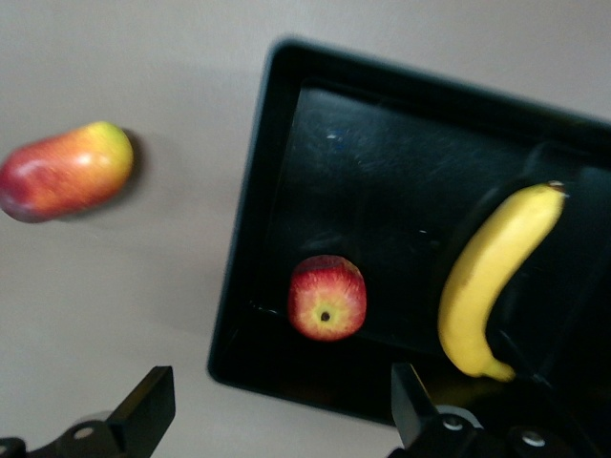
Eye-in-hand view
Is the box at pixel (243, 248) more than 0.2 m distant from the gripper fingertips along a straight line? no
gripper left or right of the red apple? left
